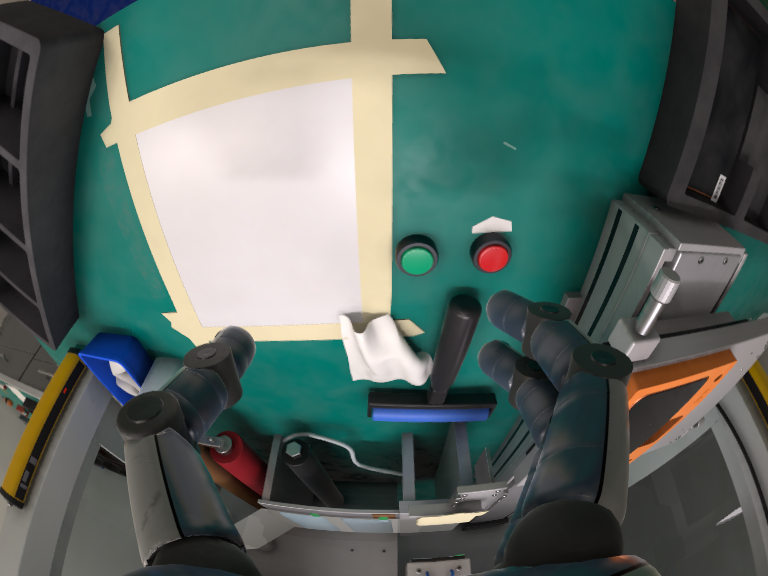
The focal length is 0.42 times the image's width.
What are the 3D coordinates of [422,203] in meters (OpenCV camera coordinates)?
(0.025, -0.055, 0.204)

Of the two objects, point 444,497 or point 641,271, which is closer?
point 641,271

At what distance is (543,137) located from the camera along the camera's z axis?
0.170 metres

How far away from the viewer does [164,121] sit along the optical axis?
15.9 cm

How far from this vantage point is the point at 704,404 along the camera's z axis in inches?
7.05

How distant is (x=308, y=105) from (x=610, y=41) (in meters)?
0.193

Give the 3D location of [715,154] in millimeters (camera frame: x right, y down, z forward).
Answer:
(257, -104, 139)

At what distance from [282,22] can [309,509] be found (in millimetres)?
485

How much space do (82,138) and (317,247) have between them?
0.731ft

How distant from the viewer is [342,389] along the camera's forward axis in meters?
0.344

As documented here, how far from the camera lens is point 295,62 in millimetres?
145

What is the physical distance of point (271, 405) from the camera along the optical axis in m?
0.377

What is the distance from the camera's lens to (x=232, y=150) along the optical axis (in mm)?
177

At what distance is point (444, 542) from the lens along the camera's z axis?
66.1 cm

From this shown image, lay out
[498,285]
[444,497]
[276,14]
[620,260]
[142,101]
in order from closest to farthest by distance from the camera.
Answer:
[276,14] → [142,101] → [620,260] → [498,285] → [444,497]

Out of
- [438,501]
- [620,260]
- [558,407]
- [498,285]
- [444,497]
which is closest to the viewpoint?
[558,407]

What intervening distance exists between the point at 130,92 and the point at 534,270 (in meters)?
0.329

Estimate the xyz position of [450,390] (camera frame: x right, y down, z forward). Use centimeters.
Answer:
(7.4, 11.5, 34.4)

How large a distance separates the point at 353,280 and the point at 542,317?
167 mm

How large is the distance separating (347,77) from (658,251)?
8.25 inches

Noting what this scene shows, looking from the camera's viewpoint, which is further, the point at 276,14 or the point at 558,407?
the point at 276,14

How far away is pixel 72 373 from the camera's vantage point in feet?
0.956

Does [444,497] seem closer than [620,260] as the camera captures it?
No
